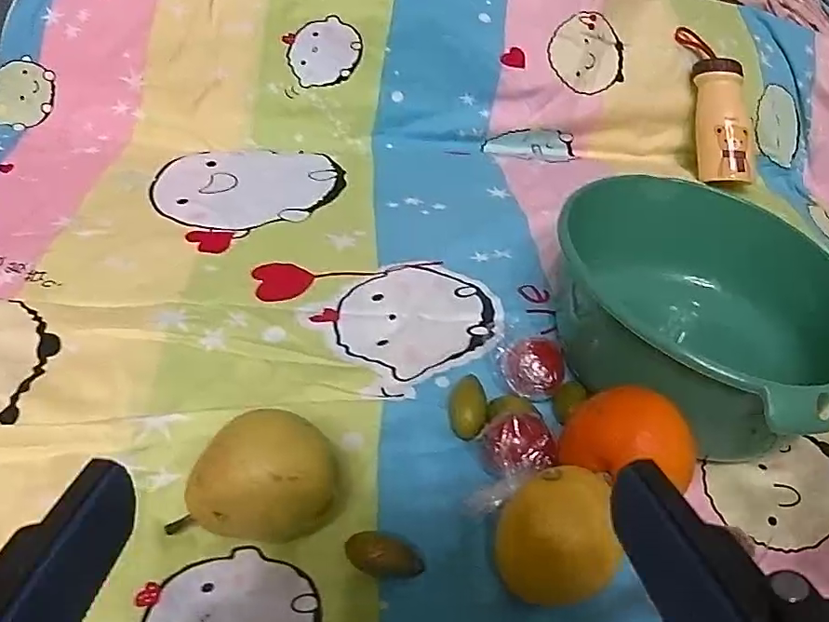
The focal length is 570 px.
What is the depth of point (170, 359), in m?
0.306
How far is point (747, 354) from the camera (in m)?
0.333
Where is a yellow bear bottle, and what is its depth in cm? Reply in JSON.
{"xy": [725, 125], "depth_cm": 50.9}
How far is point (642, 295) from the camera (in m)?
0.366
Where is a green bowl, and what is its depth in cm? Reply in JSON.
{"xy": [717, 306], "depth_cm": 36.4}
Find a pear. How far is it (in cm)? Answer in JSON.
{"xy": [261, 488], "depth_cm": 20.2}
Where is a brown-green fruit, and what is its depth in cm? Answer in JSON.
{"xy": [382, 553], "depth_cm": 21.6}
